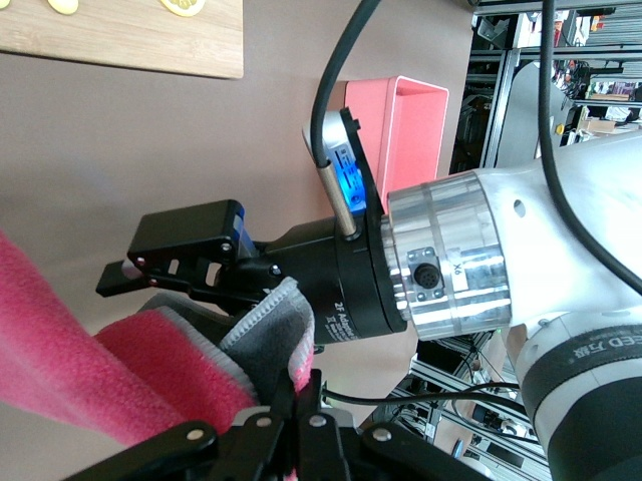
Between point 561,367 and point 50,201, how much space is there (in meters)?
0.44

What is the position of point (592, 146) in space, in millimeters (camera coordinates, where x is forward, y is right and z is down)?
(211, 147, -54)

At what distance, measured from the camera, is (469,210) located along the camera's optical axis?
20.7 centimetres

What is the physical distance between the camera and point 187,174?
0.47 m

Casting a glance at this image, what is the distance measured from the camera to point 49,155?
0.35 metres

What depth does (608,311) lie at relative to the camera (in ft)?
0.69

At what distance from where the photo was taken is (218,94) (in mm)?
478

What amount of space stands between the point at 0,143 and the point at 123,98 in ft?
0.38

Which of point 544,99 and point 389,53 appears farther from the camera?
point 389,53

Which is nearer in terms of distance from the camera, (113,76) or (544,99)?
(544,99)

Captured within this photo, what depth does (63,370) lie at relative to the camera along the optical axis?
0.504ft

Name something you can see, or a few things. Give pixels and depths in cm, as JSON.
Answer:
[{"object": "cloth", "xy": [151, 371], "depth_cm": 18.2}]

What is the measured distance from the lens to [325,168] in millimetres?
195

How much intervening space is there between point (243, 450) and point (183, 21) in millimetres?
437

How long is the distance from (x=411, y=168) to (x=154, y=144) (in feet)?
1.83

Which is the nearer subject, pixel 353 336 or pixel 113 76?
pixel 353 336

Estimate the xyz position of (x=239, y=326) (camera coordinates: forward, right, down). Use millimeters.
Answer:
(179, -39, 37)

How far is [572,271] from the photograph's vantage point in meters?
0.20
